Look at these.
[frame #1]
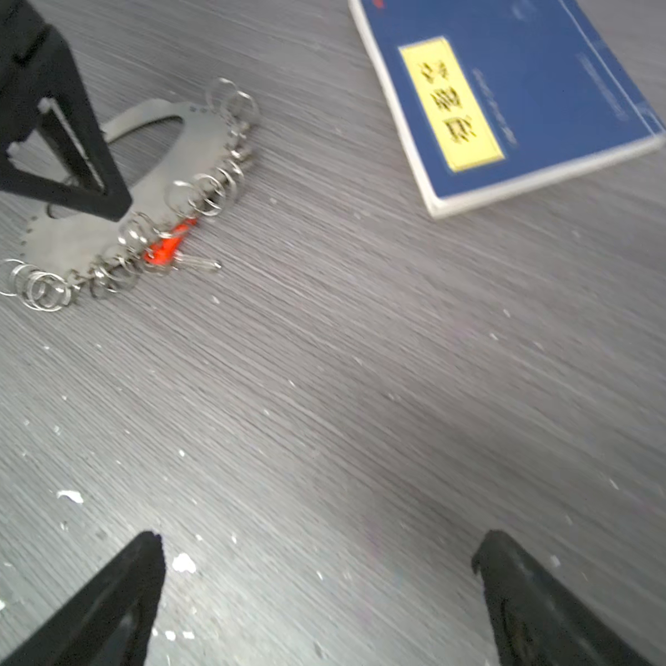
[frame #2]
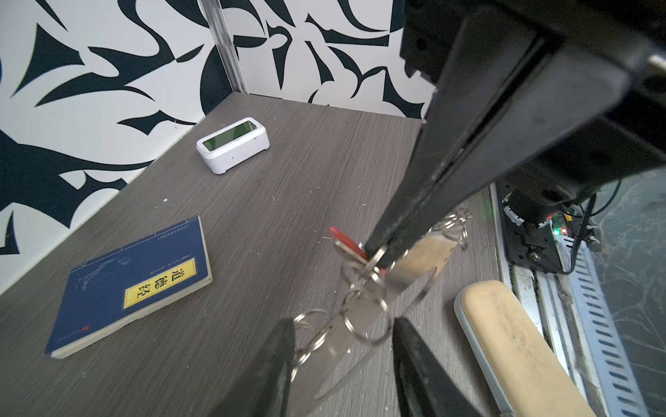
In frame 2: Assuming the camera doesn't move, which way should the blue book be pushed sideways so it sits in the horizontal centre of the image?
Right.
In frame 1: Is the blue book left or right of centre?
Right.
